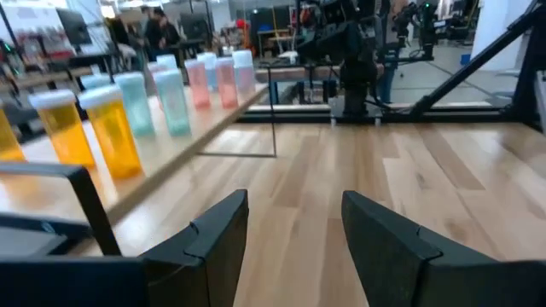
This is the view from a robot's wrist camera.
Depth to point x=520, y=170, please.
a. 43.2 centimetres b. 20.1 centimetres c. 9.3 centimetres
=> a
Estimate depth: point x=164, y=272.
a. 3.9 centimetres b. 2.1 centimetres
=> a
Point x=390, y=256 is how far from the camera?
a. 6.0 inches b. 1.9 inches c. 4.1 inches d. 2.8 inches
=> d
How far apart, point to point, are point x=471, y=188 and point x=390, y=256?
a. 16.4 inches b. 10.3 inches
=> a
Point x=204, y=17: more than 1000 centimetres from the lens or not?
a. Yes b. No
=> b
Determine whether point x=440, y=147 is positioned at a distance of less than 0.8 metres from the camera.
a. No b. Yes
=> b
